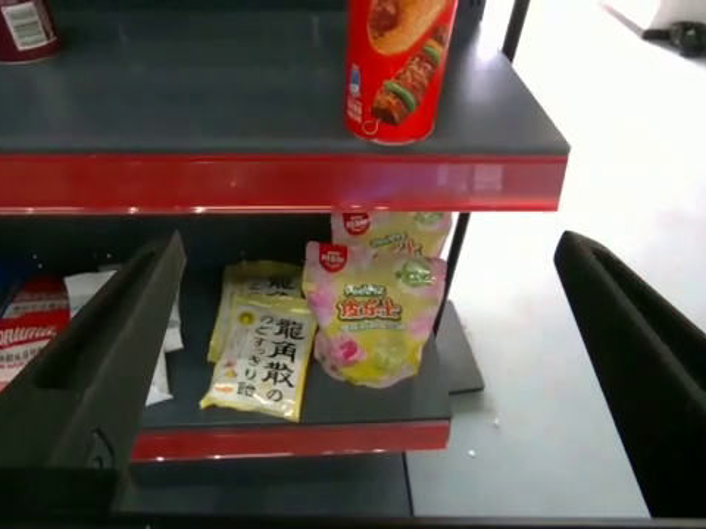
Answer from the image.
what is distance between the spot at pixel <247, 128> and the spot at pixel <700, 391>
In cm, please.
Roughly 31.5 centimetres
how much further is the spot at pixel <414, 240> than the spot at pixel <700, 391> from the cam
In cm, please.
Roughly 55.8 centimetres
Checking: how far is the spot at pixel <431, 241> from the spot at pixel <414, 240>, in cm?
Roughly 2.4 centimetres
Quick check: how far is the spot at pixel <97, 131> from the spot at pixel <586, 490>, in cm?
Roughly 123.2 centimetres
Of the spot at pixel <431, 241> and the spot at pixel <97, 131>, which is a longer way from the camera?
The spot at pixel <431, 241>
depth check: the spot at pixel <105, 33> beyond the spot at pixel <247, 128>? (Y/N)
Y
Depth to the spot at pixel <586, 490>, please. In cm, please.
Roughly 113.2 centimetres
